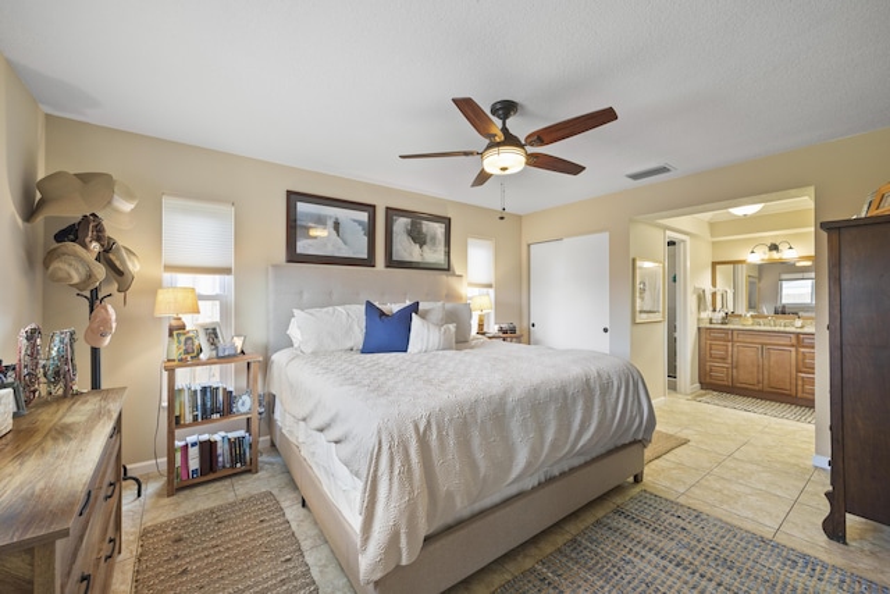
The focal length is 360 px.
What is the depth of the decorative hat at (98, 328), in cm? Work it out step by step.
Edges: (109, 304), (94, 347)
Actual size ≈ 27.7 cm
Size in the image = sqrt((109 - 94)^2 + (347 - 304)^2) = 46 px
Distance = focal length * actual size / size in the image = 360 * 27.7 / 46 = 216.8 cm
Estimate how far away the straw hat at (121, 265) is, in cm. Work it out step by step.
Edges: (135, 254), (116, 291)
Actual size ≈ 27.3 cm
Size in the image = sqrt((135 - 116)^2 + (291 - 254)^2) = 42 px
Distance = focal length * actual size / size in the image = 360 * 27.3 / 42 = 234.0 cm
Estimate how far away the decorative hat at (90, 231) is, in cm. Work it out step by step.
Edges: (92, 213), (92, 253)
Actual size ≈ 24.1 cm
Size in the image = 253 - 213 = 40 px
Distance = focal length * actual size / size in the image = 360 * 24.1 / 40 = 216.9 cm
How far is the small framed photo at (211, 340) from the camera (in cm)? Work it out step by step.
Edges: (209, 321), (209, 358)
Actual size ≈ 27.5 cm
Size in the image = 358 - 321 = 37 px
Distance = focal length * actual size / size in the image = 360 * 27.5 / 37 = 267.6 cm
